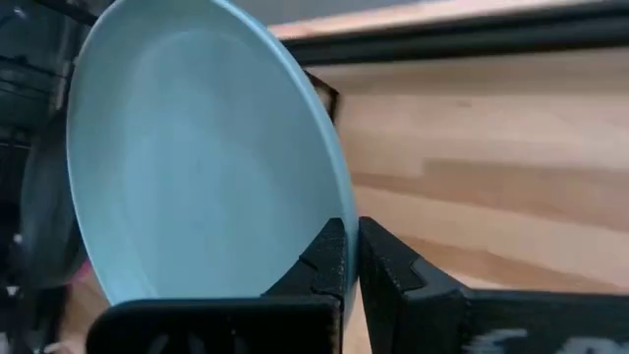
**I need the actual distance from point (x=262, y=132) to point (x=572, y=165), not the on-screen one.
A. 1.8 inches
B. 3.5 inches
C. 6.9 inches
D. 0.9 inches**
C. 6.9 inches

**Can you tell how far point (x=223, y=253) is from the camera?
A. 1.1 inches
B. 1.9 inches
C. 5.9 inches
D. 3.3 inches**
C. 5.9 inches

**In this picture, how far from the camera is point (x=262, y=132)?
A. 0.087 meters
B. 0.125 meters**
B. 0.125 meters

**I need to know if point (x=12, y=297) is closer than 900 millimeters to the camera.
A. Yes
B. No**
A. Yes

